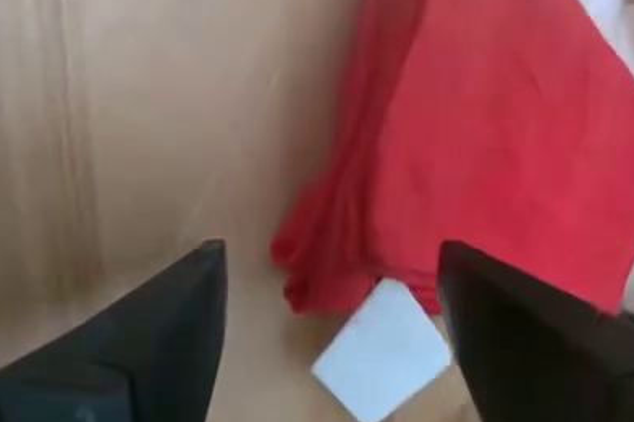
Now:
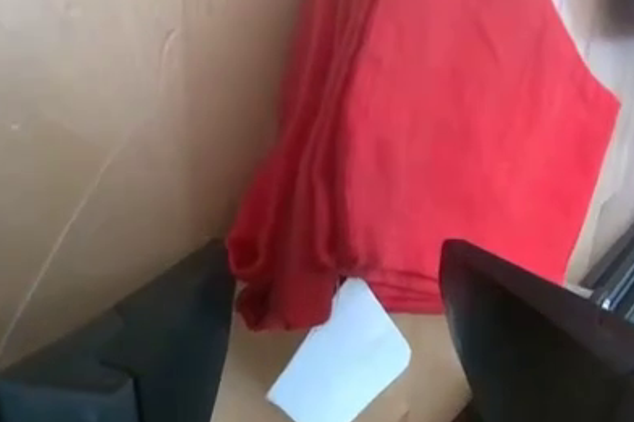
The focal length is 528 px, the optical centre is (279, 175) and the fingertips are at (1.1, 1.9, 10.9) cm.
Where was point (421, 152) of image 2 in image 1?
[458, 174]
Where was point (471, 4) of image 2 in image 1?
[506, 39]
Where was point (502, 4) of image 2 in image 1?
[540, 36]
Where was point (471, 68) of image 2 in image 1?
[509, 95]
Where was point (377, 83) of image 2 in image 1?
[409, 119]
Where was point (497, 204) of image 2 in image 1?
[544, 218]
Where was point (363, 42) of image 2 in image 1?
[395, 87]
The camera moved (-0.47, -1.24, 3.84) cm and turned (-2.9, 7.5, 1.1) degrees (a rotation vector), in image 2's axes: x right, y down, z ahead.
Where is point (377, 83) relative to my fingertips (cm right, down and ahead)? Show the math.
In image 1: (409, 119)
Lens distortion: small
Without the rotation = (409, 119) rotated by (2.9, -7.5, -1.1) degrees = (337, 92)
Disparity in x = 337 - 377 = -40 px
Pixels from centre = 337 - 279 = 58 px
Depth = (focal length × move right - pixels from centre × move ahead) / disparity = (528 × (-0.47) - 58 × 3.84) / (-40) = (-248.16 - 222.72) / (-40) = -470.88 / (-40) = 11.8 cm
Right of the camera = (x - centre x) × depth / focal length = (377 - 279) × 11.8 / 528 = 2.2 cm
Down from the camera = (y - centre y) × depth / focal length = (83 - 175) × 11.8 / 528 = -2.1 cm
From the fingertips = (right, down, depth) - fingertips = (2.2, -2.1, 11.8) - (1.1, 1.9, 10.9) = (1.1, -4.0, 0.9) cm
If I closed now, would that point be between the fingertips? no
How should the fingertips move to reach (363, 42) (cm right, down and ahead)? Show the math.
In image 1: (395, 87)
Lens distortion: small
Without the rotation = (395, 87) rotated by (2.9, -7.5, -1.1) degrees = (323, 60)
Disparity in x = 323 - 363 = -40 px
Pixels from centre = 323 - 279 = 44 px
Depth = (focal length × move right - pixels from centre × move ahead) / disparity = (528 × (-0.47) - 44 × 3.84) / (-40) = (-248.16 - 168.96) / (-40) = -417.12 / (-40) = 10.4 cm
Right of the camera = (x - centre x) × depth / focal length = (363 - 279) × 10.4 / 528 = 1.7 cm
Down from the camera = (y - centre y) × depth / focal length = (42 - 175) × 10.4 / 528 = -2.6 cm
From the fingertips = (right, down, depth) - fingertips = (1.7, -2.6, 10.4) - (1.1, 1.9, 10.9) = (0.6, -4.5, -0.5) cm
If I closed now, would that point be between the fingertips? no
